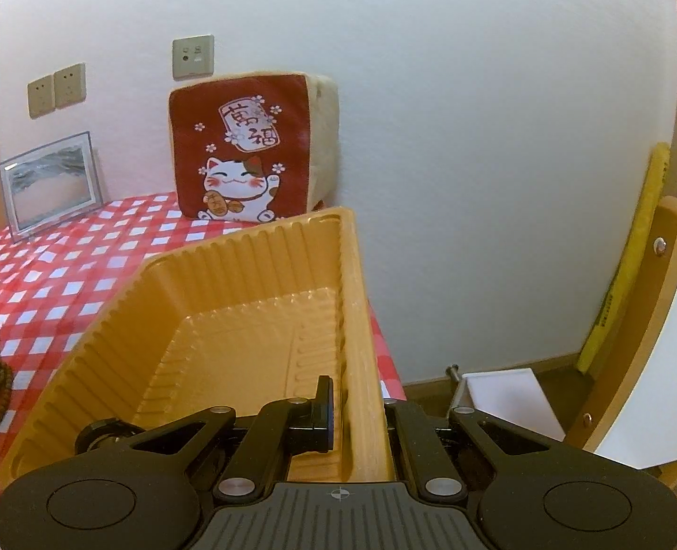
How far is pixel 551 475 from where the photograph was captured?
0.048 meters

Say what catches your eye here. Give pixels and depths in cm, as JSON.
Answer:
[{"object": "ribbed yellow plastic tray", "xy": [227, 276], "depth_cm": 29.4}]

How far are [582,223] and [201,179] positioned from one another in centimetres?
109.5

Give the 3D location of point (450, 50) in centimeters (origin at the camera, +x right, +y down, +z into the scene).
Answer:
(24.4, -50.2, 63.3)

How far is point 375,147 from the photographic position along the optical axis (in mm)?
731

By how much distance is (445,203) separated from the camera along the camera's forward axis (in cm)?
82.8

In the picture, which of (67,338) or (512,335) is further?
(512,335)

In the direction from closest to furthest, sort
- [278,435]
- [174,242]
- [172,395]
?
[278,435], [172,395], [174,242]

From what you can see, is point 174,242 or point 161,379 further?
point 174,242

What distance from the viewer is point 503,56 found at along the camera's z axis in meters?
0.649

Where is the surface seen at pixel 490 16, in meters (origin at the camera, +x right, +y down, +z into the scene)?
(0.345, -0.607, 0.591)

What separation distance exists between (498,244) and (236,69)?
796 mm

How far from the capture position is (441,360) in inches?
43.79

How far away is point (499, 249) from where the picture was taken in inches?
36.52

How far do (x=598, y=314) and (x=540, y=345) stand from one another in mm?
343

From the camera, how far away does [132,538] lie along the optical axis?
34mm

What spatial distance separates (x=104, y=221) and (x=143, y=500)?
666 millimetres

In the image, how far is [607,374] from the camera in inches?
11.03
